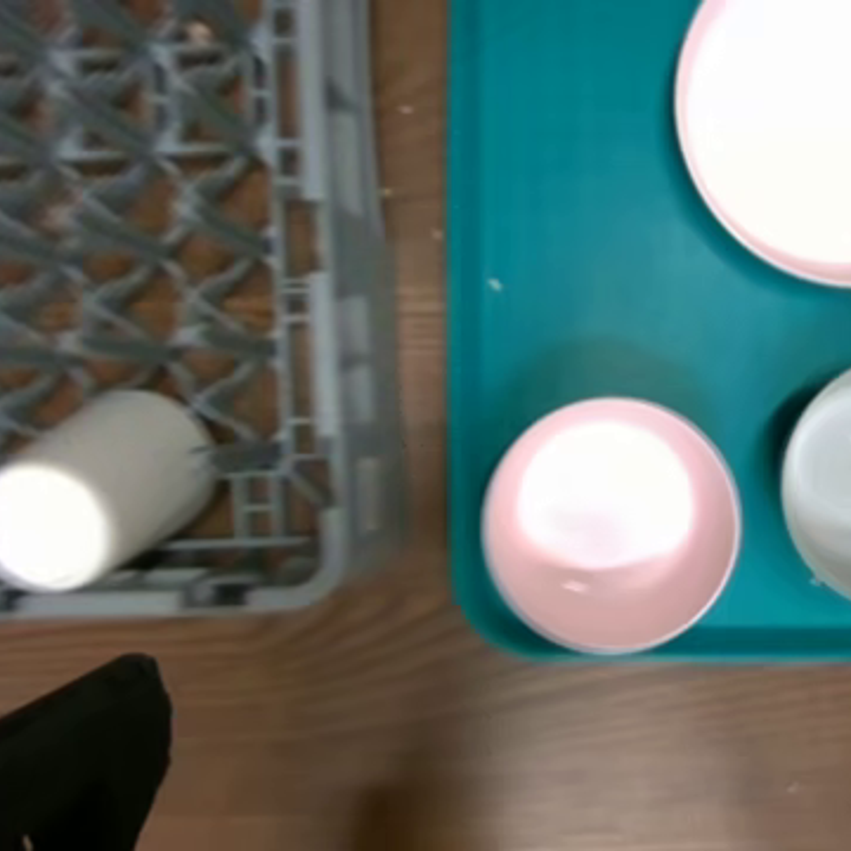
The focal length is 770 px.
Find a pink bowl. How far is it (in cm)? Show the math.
Location: (608, 599)
Endpoints: (483, 525), (738, 525)
Span in pixels = 738 - 483 = 255 px
Actual span ~ 12.0 cm
Distance = focal length * actual span / span in pixels = 770 * 12.0 / 255 = 36.2 cm
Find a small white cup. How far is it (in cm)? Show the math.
Location: (102, 488)
Endpoints: (50, 433), (134, 556)
Span in pixels = sqrt((134 - 50)**2 + (556 - 433)**2) = 149 px
Actual span ~ 6.1 cm
Distance = focal length * actual span / span in pixels = 770 * 6.1 / 149 = 31.5 cm
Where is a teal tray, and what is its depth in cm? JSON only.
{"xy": [613, 299], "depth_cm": 40.2}
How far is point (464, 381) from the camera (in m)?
0.396
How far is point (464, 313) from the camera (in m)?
0.396
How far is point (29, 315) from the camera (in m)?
0.396
